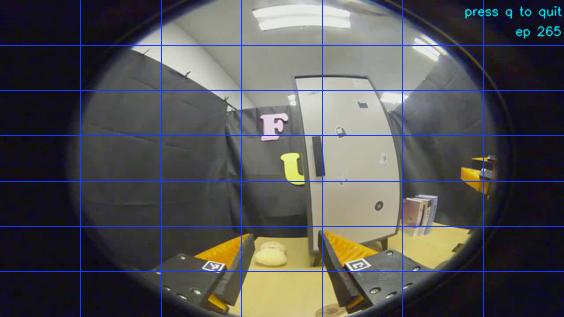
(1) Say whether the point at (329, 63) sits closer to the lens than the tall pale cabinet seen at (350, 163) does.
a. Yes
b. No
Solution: b. No
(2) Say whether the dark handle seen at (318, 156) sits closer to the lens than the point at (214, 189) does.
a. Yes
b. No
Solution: a. Yes
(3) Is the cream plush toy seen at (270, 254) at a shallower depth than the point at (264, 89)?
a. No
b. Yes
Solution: b. Yes
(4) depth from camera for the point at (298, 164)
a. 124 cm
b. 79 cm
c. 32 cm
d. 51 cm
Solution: a. 124 cm
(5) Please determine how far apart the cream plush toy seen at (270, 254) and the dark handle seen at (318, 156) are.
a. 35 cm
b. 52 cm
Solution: b. 52 cm
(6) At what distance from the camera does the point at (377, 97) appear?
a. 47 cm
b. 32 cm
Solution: a. 47 cm
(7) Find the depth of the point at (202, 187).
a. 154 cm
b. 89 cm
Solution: b. 89 cm
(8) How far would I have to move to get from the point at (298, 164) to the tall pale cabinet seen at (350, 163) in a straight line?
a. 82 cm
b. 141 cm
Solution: a. 82 cm
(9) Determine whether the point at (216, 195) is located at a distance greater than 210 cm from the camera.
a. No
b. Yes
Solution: a. No
